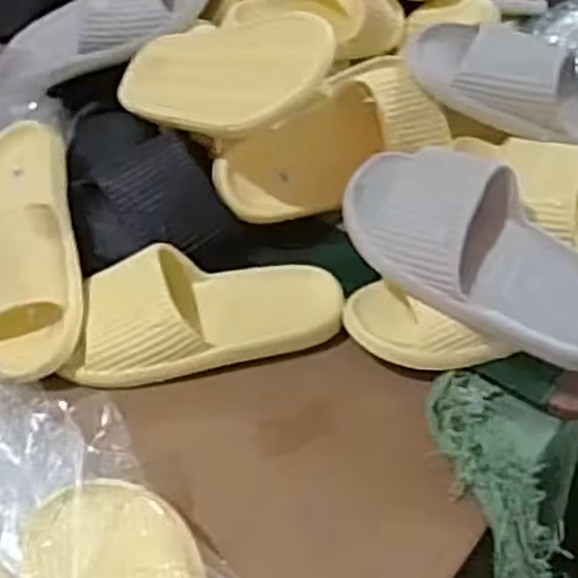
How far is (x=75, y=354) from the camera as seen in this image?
0.675 meters

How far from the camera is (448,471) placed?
0.604 metres

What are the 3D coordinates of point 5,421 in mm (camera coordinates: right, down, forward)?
(-206, 98, 606)

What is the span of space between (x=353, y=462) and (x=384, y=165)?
248 mm

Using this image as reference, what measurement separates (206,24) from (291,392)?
404 millimetres

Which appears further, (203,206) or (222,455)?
(203,206)

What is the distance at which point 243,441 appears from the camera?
63.6 cm

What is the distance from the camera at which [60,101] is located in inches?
35.54

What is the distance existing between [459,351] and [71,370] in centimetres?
31.7

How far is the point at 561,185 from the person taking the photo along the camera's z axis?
67.3 cm

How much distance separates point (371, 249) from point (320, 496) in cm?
20.8

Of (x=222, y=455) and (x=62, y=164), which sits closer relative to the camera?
(x=222, y=455)

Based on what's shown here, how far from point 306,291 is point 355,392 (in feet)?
0.360

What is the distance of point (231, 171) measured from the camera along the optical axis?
2.480 ft

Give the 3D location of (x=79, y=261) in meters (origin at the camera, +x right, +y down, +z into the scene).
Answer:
(-0.177, -0.022, 0.710)

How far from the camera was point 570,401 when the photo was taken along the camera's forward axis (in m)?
0.637

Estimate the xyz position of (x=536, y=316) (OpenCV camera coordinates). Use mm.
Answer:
(192, 21, 615)

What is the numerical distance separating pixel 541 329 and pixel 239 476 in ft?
0.849

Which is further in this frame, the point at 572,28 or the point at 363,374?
the point at 572,28

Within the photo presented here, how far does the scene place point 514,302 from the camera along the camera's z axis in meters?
0.626

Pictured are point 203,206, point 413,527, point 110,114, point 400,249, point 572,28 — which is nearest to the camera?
point 413,527

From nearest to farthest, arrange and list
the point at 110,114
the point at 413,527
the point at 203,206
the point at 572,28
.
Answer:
the point at 413,527, the point at 203,206, the point at 110,114, the point at 572,28

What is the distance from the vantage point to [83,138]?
85.4cm
